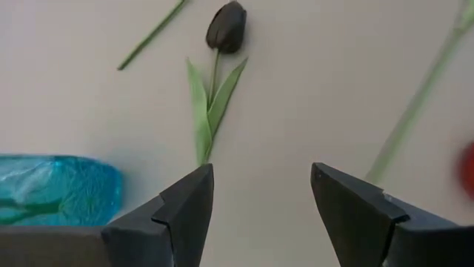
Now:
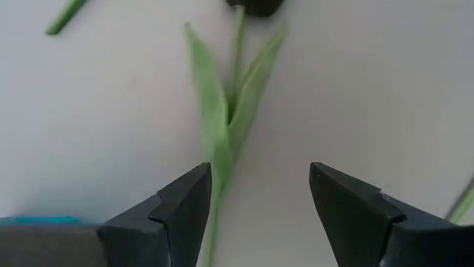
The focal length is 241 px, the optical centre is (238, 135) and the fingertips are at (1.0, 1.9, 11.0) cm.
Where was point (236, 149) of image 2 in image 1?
[213, 131]
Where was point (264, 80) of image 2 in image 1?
[232, 89]
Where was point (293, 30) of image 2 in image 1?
[250, 60]
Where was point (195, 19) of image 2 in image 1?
[191, 55]
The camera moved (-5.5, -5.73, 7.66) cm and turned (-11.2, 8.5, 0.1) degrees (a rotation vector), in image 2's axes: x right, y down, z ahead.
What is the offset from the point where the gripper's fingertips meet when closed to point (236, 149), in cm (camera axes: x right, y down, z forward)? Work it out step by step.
Match in image 1: (213, 131)
Lens distortion: small
Corrected for the turn = (213, 131) rotated by (11.2, -8.5, -0.1) degrees = (175, 82)
Shift in y = 82 - 149 = -67 px
Pixels from centre = 82 - 135 = -53 px
Depth = (focal length * move down - pixels from centre * move ahead) / shift = (241 * (-5.73) - (-53) * 7.66) / (-67) = (-1380.93 - (-405.98)) / (-67) = -974.95 / (-67) = 14.6 cm
Right of the camera = (x - centre x) * depth / focal length = (236 - 238) * 14.6 / 241 = -0.1 cm
Down from the camera = (y - centre y) * depth / focal length = (149 - 135) * 14.6 / 241 = 0.8 cm
Offset = (right, down, depth) - fingertips = (-0.1, 0.8, 14.6) - (1.0, 1.9, 11.0) = (-1.1, -1.1, 3.6) cm
Would closing now pinch that exact spot? no
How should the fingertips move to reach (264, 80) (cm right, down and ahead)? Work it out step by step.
Match in image 1: (232, 89)
Lens distortion: small
Corrected for the turn = (232, 89) rotated by (11.2, -8.5, -0.1) degrees = (194, 36)
Shift in x = 194 - 264 = -70 px
Pixels from centre = 194 - 238 = -44 px
Depth = (focal length * move right - pixels from centre * move ahead) / shift = (241 * (-5.5) - (-44) * 7.66) / (-70) = (-1325.5 - (-337.04)) / (-70) = -988.46 / (-70) = 14.1 cm
Right of the camera = (x - centre x) * depth / focal length = (264 - 238) * 14.1 / 241 = 1.5 cm
Down from the camera = (y - centre y) * depth / focal length = (80 - 135) * 14.1 / 241 = -3.2 cm
Offset = (right, down, depth) - fingertips = (1.5, -3.2, 14.1) - (1.0, 1.9, 11.0) = (0.5, -5.1, 3.1) cm
Would closing now pinch that exact spot? no
